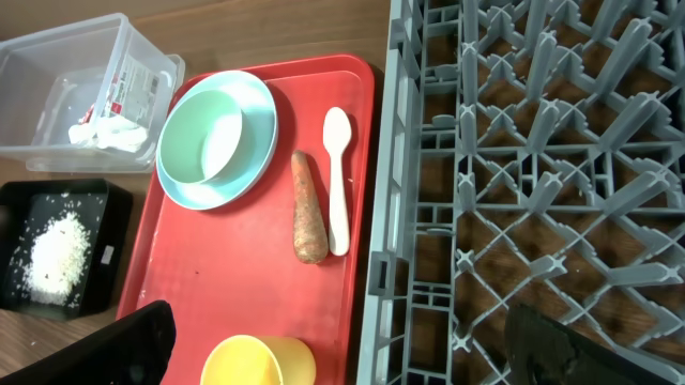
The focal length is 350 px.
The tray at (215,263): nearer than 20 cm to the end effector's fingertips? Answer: no
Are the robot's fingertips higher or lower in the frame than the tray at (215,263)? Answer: lower
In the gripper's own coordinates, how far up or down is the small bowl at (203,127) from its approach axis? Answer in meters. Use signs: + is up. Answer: -0.039
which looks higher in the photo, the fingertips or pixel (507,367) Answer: the fingertips
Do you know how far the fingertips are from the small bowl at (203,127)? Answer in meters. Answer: 0.410
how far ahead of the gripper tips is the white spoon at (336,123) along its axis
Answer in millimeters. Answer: 306
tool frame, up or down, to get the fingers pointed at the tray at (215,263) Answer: down
